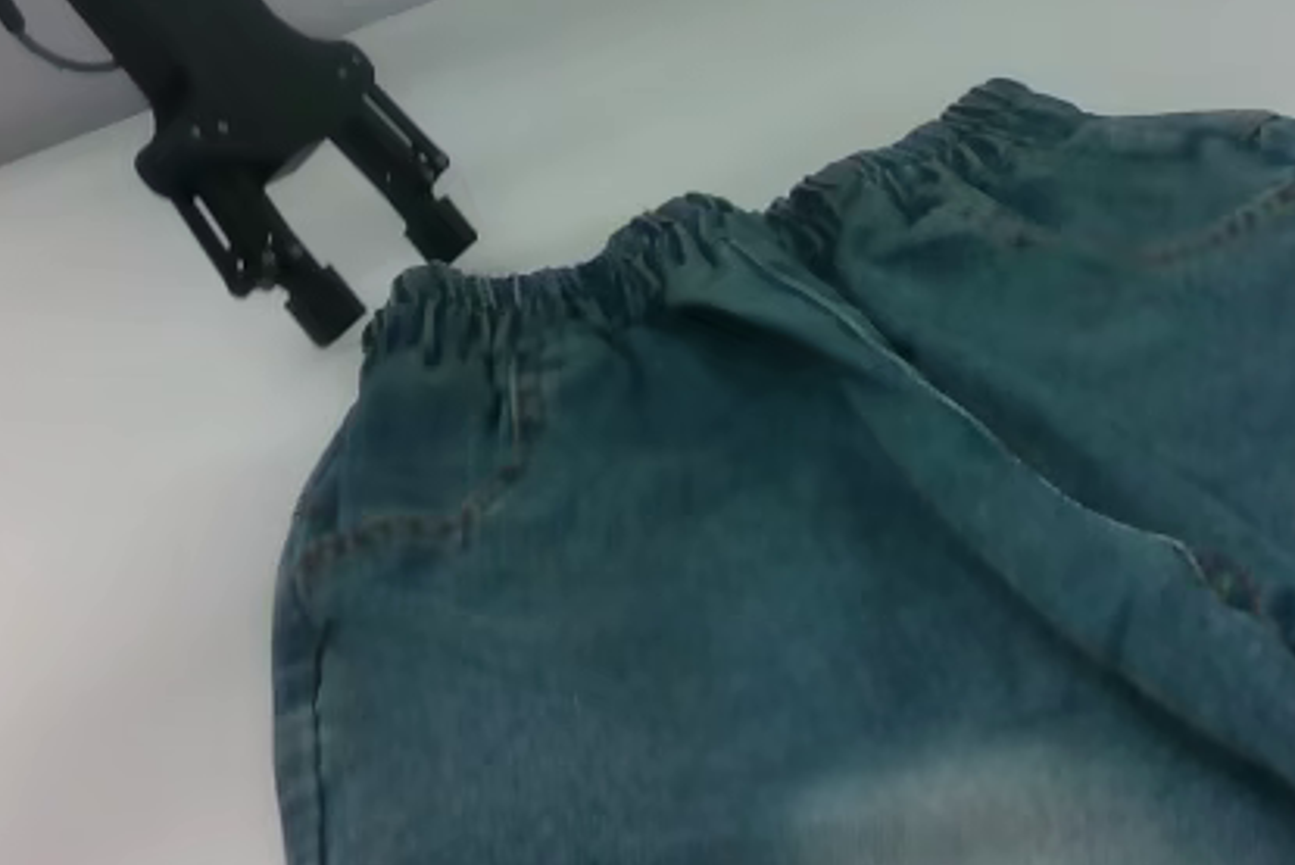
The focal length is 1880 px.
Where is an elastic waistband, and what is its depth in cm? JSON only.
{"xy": [444, 313], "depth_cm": 60.1}
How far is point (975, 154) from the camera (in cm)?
62.0
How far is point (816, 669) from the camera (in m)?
0.421
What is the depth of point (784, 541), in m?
0.465
